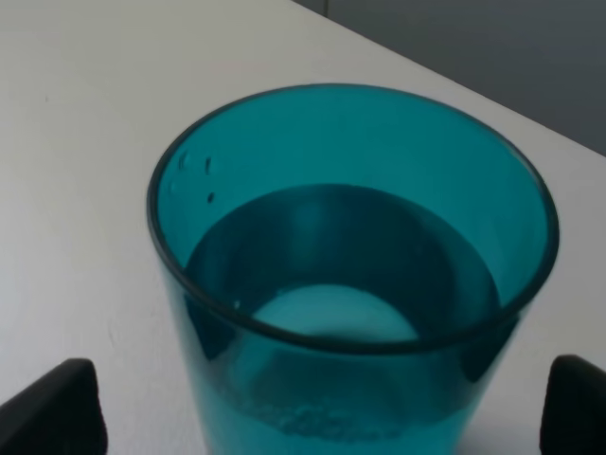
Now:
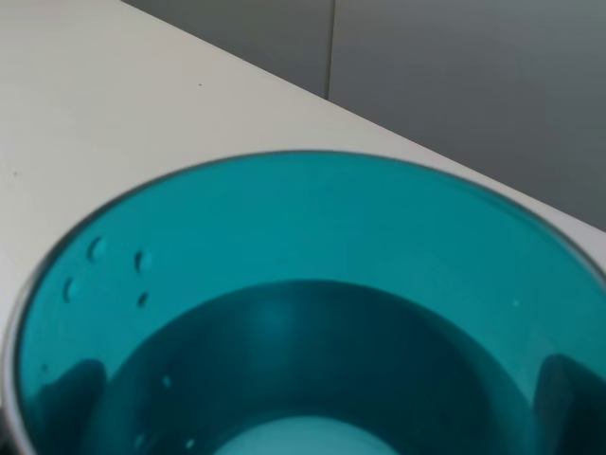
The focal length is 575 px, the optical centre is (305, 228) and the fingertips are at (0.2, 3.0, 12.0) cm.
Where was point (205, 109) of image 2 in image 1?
[214, 33]
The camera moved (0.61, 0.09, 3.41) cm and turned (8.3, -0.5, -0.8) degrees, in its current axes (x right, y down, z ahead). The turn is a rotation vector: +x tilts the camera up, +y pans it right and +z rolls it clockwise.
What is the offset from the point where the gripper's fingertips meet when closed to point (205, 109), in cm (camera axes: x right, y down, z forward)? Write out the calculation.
Same point in image 1: (214, 33)
Lens distortion: small
Without the rotation = (214, 33) rotated by (-8.3, 0.5, 0.8) degrees = (224, 121)
Disparity in x = 224 − 205 = 19 px
Pixels from centre = 224 − 305 = -81 px
Depth = (focal length × move right − pixels from centre × move ahead) / disparity = (575 × 0.61 − (-81) × 3.41) / 19 = (350.75 − (-276.21)) / 19 = 626.96 / 19 = 33.0 cm
Right of the camera = (x − centre x) × depth / focal length = (205 − 305) × 33.0 / 575 = -5.7 cm
Down from the camera = (y − centre y) × depth / focal length = (109 − 228) × 33.0 / 575 = -6.8 cm
Offset = (right, down, depth) − fingertips = (-5.7, -6.8, 33.0) − (0.2, 3.0, 12.0) = (-5.9, -9.8, 21.0) cm
Between the fingers? no
